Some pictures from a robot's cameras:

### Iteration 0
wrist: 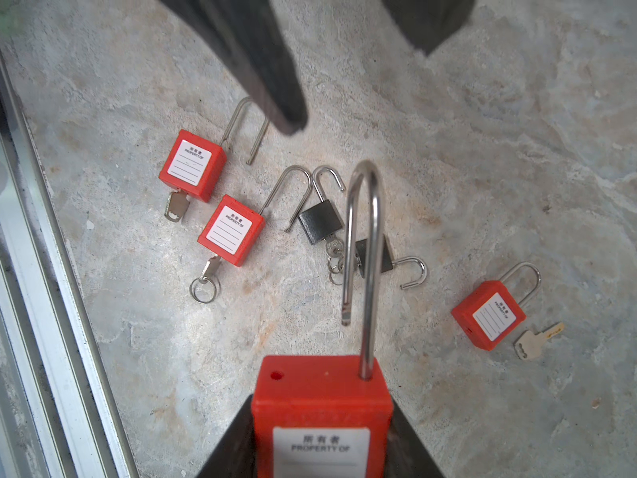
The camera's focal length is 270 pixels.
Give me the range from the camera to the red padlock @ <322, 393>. 7.0 cm
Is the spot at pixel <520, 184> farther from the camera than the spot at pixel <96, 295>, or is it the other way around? the spot at pixel <520, 184>
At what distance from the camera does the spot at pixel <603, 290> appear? 26.6 cm

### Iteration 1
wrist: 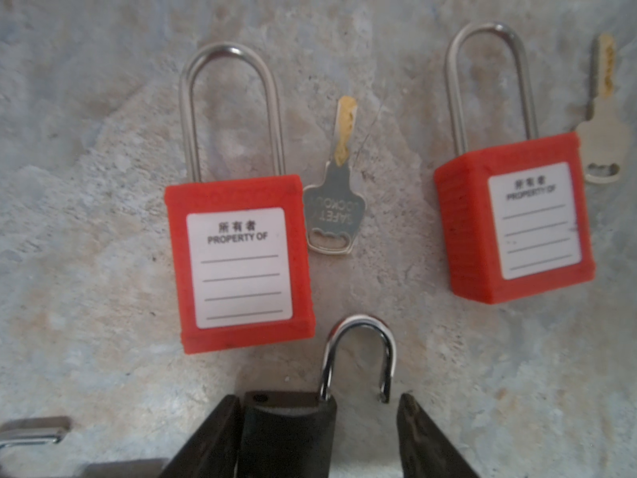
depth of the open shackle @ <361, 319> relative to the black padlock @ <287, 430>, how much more 2.1 cm

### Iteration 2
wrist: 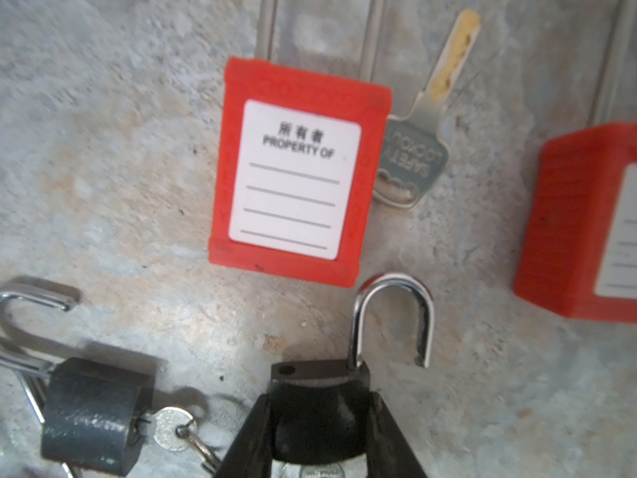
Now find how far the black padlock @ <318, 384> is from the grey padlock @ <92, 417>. 7.3 cm
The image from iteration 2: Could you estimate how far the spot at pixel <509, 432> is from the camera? 9.7 cm
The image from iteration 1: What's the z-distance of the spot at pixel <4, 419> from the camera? 8.6 cm
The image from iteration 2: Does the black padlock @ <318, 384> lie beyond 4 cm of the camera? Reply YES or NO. YES
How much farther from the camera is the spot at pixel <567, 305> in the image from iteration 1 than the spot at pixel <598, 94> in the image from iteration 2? 2.7 cm
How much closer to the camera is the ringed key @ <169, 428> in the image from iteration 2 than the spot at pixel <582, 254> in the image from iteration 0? 18.1 cm
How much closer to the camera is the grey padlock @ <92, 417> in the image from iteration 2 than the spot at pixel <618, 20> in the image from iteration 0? 22.5 cm
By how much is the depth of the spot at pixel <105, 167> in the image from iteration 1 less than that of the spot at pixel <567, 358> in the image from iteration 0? 16.4 cm
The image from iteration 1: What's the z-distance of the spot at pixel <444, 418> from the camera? 10.3 cm
